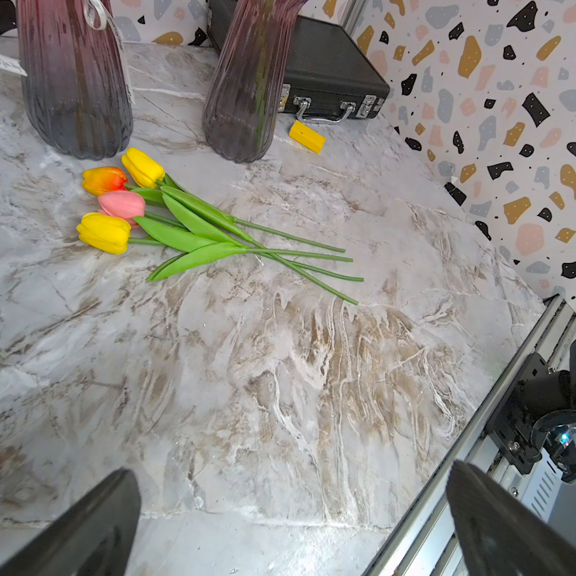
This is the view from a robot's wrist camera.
Operator: For the pink tulip at x=122, y=205 to end up horizontally centred in the image, which way sideways does it need to move?
Robot: Right
Operator: Is the gripper positioned right of where the yellow tulip at x=102, y=231 is?
Robot: Yes
Operator: Gripper should avoid the pink tulip at x=122, y=205. Up or down in the image?
Robot: Down
